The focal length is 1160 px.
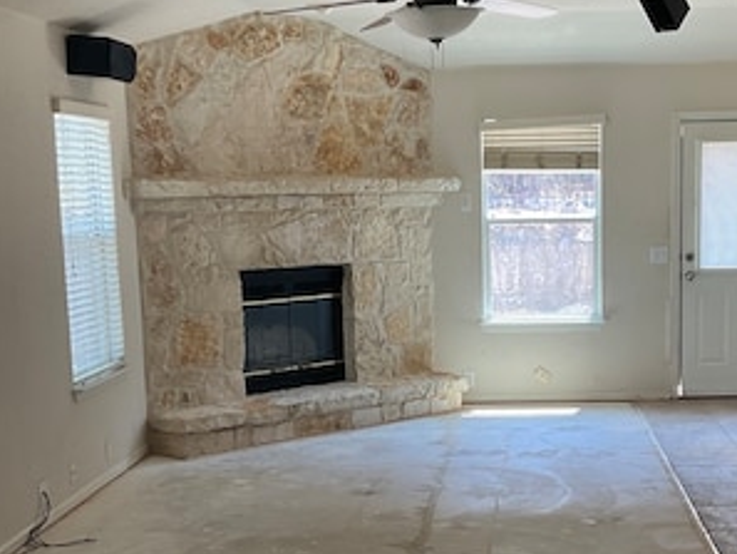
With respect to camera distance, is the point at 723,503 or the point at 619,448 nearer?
the point at 723,503

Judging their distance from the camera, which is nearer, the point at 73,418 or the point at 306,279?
the point at 73,418

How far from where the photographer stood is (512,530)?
5.08 meters

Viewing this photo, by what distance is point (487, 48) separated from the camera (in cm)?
797

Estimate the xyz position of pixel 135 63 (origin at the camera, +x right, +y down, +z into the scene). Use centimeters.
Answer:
(-126, -116, 671)

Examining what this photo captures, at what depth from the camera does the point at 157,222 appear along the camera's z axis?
714 centimetres

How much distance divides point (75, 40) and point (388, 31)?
7.88 feet

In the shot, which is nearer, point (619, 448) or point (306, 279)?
point (619, 448)

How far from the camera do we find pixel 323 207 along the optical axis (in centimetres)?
778

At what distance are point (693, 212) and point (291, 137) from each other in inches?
112

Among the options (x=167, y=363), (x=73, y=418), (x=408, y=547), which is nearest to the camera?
(x=408, y=547)

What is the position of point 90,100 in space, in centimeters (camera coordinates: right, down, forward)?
(-143, -91, 640)

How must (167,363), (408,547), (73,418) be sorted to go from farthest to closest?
(167,363) → (73,418) → (408,547)

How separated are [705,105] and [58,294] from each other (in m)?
4.69

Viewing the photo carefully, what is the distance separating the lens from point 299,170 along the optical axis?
7.85 m

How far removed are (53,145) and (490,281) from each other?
360cm

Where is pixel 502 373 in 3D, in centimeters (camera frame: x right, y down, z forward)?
(98, 71, 841)

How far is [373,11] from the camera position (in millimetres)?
7297

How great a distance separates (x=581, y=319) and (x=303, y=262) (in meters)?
2.09

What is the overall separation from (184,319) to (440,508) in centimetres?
240

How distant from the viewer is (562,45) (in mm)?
7912

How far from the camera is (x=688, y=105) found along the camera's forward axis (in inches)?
319

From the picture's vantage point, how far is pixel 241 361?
7.45m
